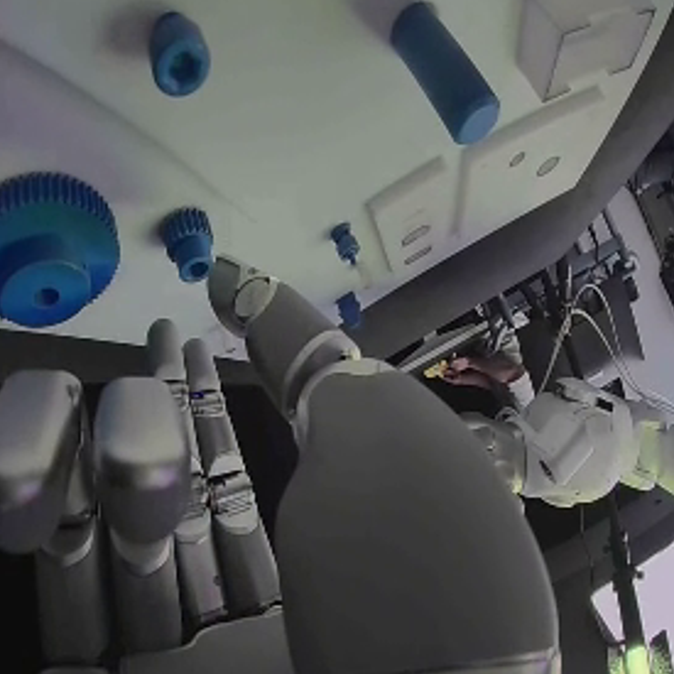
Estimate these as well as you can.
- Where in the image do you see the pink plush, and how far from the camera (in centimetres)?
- The camera can't see the pink plush from here.
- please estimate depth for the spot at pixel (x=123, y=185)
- 10.4 cm
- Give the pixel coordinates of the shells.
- I can't tell, because I don't see any shells.
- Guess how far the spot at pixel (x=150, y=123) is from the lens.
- 8.1 cm
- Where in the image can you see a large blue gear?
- (x=40, y=246)
